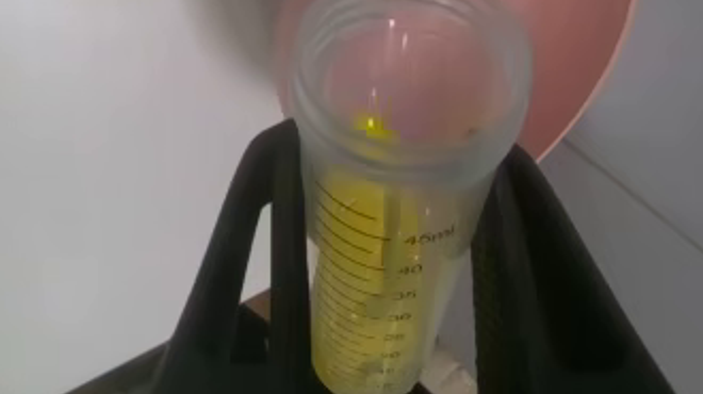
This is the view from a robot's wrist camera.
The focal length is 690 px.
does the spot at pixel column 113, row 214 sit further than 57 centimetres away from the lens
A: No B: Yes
A
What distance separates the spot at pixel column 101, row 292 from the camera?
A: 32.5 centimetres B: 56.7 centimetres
A
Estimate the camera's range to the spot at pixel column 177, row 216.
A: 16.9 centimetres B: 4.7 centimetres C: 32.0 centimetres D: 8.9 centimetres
C
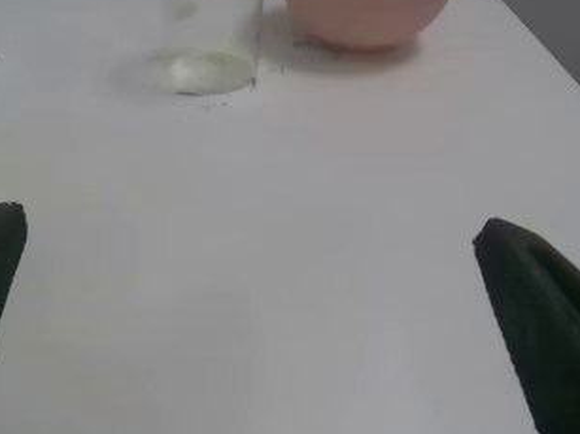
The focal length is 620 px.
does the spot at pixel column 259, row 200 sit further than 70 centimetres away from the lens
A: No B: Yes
A
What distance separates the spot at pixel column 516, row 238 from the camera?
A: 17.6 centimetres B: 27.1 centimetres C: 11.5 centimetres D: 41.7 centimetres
C
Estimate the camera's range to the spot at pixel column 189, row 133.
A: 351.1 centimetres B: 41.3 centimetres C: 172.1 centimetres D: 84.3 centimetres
B
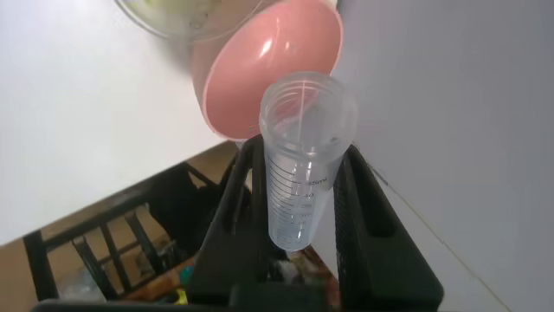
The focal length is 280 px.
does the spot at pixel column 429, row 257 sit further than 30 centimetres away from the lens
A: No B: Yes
B
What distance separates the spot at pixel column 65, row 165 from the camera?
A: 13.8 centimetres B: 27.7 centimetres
B
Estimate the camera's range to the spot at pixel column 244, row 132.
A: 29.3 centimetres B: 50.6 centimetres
A
